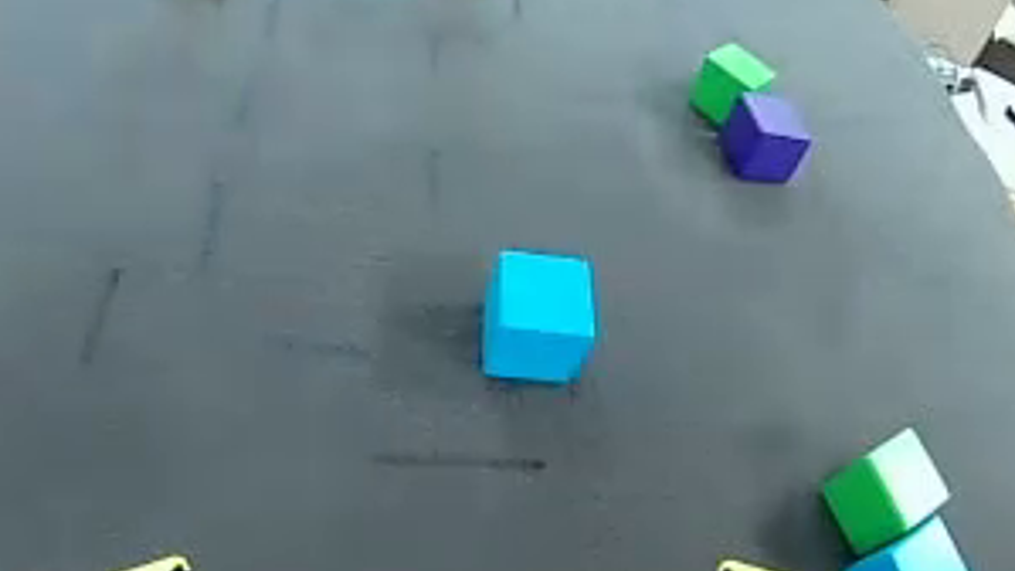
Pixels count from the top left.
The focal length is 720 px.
the blue cube located at column 541, row 304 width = 3.4 cm
farther from lens, the green cube located at column 887, row 491 or the purple cube located at column 762, row 141 = the purple cube
